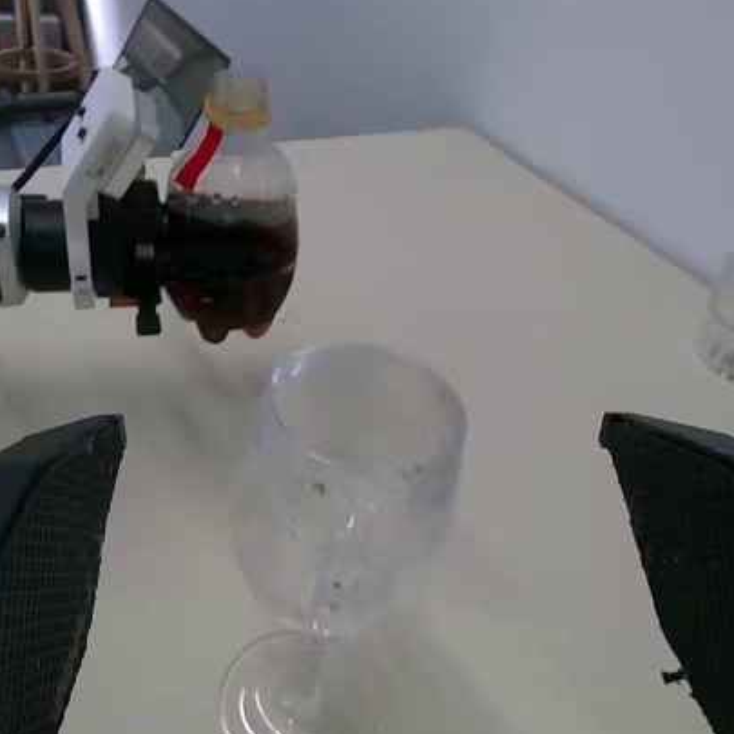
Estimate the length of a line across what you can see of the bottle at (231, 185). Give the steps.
Physical size ≈ 13.5 cm
Opposite edges: (231, 69), (231, 328)
Apparent size = 328 - 69 = 259 px
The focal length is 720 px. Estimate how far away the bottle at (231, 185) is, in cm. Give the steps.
Distance = focal length * physical size / apparent size = 720 * 13.5 / 259 = 37.5 cm
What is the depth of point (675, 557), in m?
0.085
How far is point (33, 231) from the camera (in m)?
0.355
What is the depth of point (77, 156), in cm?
31.3
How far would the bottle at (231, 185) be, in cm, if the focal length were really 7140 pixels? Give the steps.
Distance = focal length * physical size / apparent size = 7140 * 13.5 / 259 = 372.2 cm
